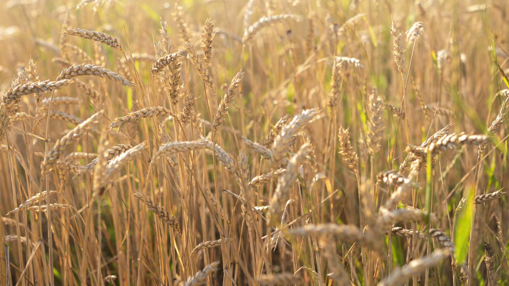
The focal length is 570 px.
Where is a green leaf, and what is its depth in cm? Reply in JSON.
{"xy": [464, 229], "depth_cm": 58.7}
